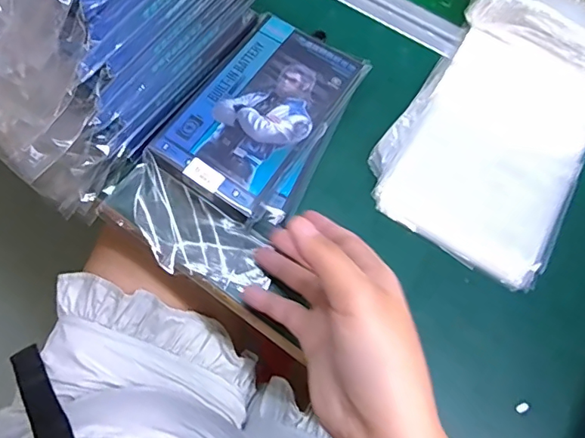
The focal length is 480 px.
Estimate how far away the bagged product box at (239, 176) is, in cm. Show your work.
Endpoints: (294, 27), (171, 272)
Real size: about 21.7 cm
Size in pixels = sqrt((294 - 171)^2 + (272 - 27)^2) = 274 px
Depth = focal length * real size / size in pixels = 480 * 21.7 / 274 = 38.0 cm
